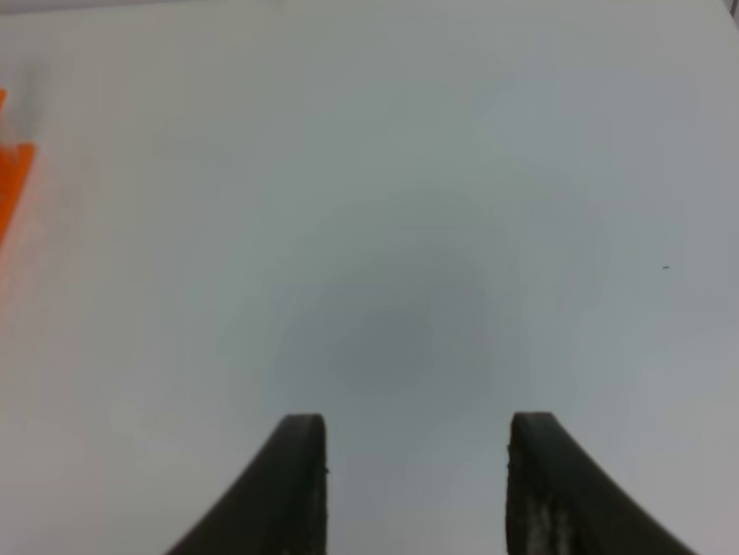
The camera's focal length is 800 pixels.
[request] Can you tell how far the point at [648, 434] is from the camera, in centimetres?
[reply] Its depth is about 40.6cm.
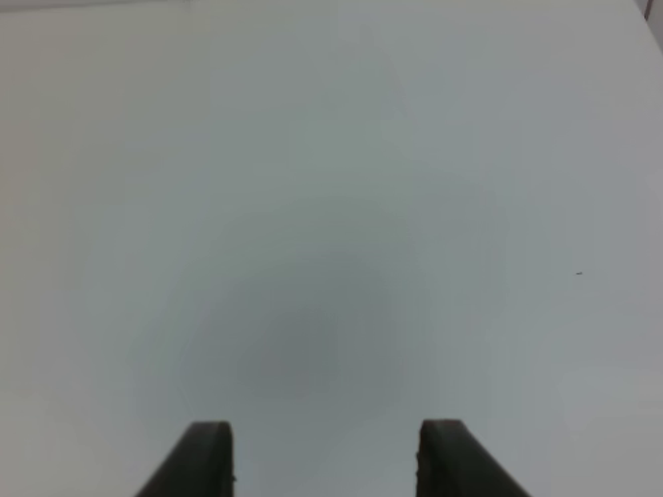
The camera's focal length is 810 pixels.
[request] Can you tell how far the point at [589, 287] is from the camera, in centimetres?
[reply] Its depth is about 47.5cm.
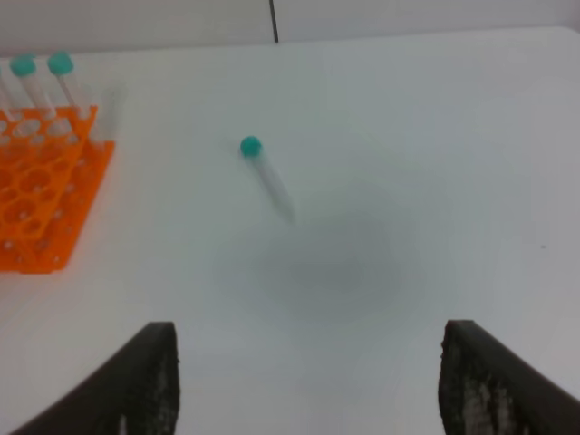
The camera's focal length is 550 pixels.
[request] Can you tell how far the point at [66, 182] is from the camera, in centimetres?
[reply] Its depth is about 49.0cm.
